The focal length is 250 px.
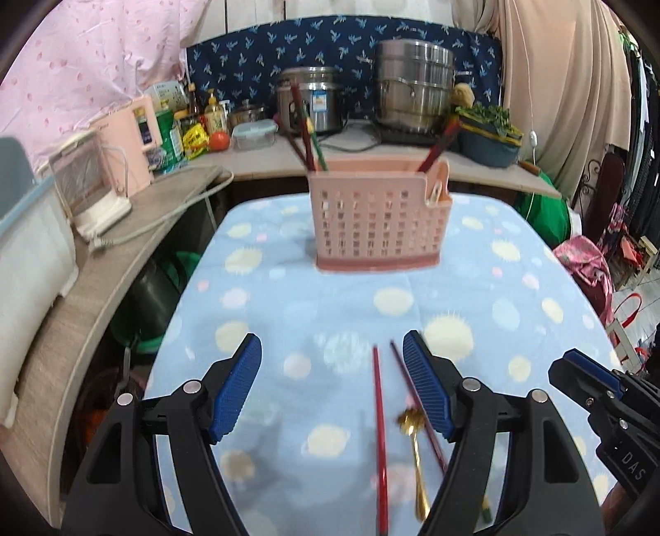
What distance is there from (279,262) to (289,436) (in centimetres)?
25.0

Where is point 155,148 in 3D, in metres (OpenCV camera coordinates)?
(-0.522, -0.354, 0.558)

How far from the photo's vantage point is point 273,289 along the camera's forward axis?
0.337 metres

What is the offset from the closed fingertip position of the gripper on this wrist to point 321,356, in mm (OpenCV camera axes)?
(-10, 61, 132)

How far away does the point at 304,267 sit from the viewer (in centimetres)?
36.8

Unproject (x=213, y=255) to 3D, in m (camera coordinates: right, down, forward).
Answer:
(-0.201, -0.021, 0.404)

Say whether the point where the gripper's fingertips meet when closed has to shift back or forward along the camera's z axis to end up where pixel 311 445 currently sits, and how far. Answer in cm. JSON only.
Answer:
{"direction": "forward", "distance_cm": 5.9}

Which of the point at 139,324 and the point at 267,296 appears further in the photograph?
the point at 139,324

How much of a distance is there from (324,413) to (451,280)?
24.4 cm

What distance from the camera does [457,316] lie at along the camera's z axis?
284 mm

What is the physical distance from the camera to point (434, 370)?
82 mm

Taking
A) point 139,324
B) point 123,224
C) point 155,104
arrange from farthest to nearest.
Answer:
point 155,104, point 139,324, point 123,224

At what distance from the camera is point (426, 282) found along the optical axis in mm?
332

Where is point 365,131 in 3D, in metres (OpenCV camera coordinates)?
(0.133, -0.519, 0.867)

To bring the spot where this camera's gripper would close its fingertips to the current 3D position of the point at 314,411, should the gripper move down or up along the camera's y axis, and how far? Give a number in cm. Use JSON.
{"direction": "down", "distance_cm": 10.4}

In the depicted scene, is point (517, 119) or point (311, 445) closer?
point (311, 445)

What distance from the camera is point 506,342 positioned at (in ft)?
0.814

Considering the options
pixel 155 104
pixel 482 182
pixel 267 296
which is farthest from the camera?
pixel 155 104

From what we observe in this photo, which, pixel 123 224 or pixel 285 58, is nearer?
pixel 123 224

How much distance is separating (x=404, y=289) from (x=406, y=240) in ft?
0.213

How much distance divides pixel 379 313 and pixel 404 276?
75mm

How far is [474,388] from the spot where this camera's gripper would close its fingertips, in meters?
0.080

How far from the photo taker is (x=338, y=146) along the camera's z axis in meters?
0.695

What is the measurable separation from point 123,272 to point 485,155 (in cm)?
92.1

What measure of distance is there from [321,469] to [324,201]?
0.283 meters

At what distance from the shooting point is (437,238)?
332 mm

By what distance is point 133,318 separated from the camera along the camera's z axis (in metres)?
0.446
